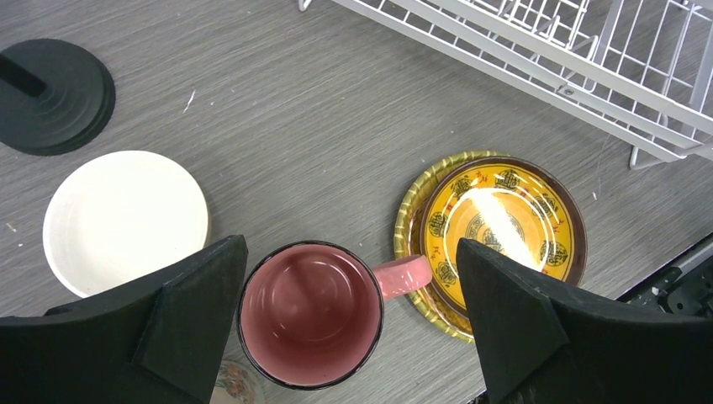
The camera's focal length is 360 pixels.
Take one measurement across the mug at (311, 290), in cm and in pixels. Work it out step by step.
Real size ≈ 8.3 cm
Endpoints: (268, 255), (376, 342)
Size in the image = √((376 − 268)² + (342 − 255)²) = 139 px
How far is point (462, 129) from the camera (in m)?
0.373
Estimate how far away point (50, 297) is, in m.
0.306
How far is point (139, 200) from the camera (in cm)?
29.8
